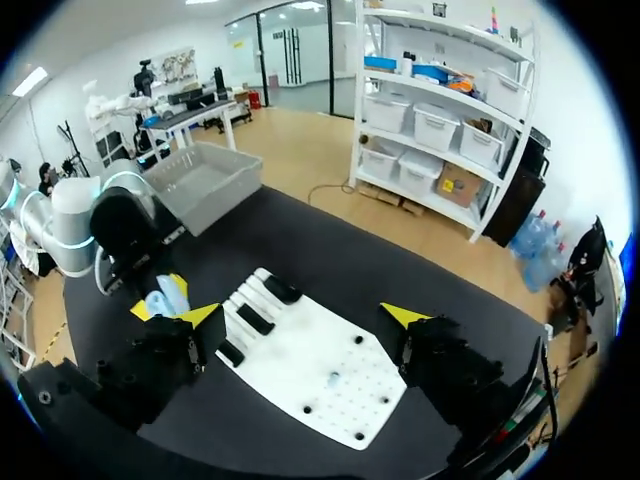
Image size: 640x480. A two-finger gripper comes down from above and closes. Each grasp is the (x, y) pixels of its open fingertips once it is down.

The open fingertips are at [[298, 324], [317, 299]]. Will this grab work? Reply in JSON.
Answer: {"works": false, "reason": "slips"}

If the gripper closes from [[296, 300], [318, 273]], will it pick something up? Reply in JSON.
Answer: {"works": false, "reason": "finger_hits_object"}

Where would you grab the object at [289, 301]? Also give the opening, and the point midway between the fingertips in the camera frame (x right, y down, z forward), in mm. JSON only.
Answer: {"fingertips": [[273, 306], [293, 285]], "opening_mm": 47, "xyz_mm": [-36, 94, 310]}

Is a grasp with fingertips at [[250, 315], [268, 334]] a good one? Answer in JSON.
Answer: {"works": false, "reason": "too_narrow"}

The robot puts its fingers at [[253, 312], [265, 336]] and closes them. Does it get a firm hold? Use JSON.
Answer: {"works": false, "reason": "too_narrow"}

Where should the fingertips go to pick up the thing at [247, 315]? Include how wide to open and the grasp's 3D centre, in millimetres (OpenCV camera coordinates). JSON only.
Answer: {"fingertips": [[249, 334], [268, 314]], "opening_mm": 42, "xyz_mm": [-69, 130, 278]}

